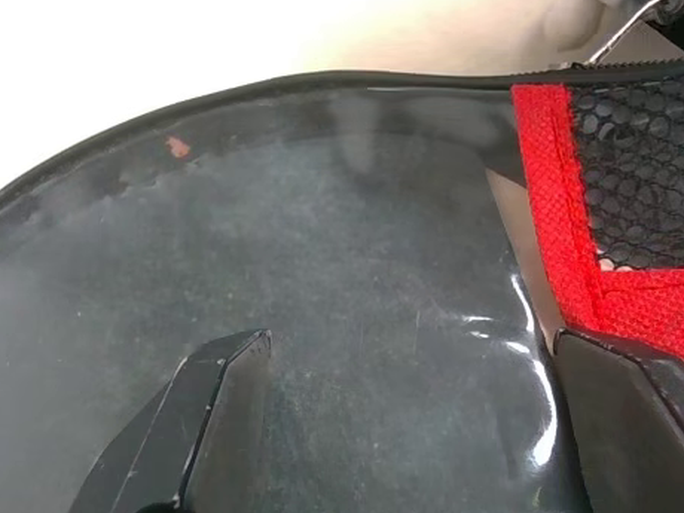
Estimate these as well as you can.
- Point column 321, row 278 or point column 540, row 411, farther from camera? Answer in JSON.
- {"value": "point column 321, row 278"}
- Point column 272, row 168 or point column 464, row 307, farther from camera? Answer in JSON.
- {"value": "point column 272, row 168"}
- What's the depth to point column 501, row 191? Report lengths in centimetres. A rough figure will do. Answer in JSON.
- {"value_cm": 13}
- how far is point column 540, row 411 from point column 84, row 220 in real life
Report lengths in centimetres. A rough figure will do. Answer in JSON.
- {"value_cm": 11}
